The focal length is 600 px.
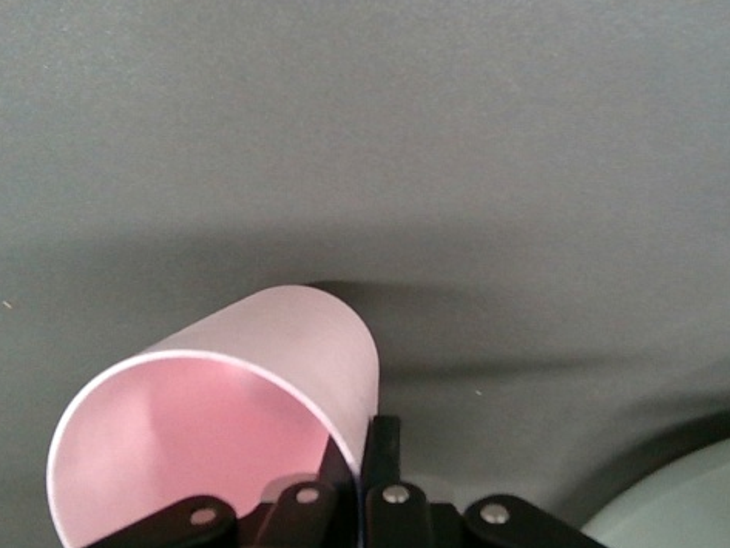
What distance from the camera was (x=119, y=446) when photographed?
161mm

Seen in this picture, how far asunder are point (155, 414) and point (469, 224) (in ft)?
0.379

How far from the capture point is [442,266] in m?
0.208

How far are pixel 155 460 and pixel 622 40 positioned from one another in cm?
18.9

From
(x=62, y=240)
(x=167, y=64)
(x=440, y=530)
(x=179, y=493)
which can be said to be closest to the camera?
(x=440, y=530)

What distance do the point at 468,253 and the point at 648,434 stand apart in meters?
0.096

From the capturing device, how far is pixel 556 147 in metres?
0.193

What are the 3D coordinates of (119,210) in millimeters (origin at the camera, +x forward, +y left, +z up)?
(214, 87, 23)

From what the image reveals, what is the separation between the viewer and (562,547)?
10.1cm

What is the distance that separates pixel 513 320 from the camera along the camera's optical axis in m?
0.211

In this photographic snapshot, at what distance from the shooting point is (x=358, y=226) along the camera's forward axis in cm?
20.7

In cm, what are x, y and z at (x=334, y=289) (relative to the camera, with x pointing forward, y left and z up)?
(21.4, 1.1, -0.5)

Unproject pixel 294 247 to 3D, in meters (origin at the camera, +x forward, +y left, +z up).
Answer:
(0.212, 0.025, 0.009)

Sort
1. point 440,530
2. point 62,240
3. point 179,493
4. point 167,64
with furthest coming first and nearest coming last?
point 62,240, point 167,64, point 179,493, point 440,530

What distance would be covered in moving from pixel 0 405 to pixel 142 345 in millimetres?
66

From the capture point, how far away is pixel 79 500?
146mm

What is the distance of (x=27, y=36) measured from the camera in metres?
0.200

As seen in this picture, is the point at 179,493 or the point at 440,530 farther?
the point at 179,493

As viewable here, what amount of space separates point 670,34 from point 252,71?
0.135 metres

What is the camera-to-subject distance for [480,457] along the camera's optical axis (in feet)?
0.746

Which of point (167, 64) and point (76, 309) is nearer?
point (167, 64)

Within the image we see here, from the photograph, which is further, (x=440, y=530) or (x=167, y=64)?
(x=167, y=64)

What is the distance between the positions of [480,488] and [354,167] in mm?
131
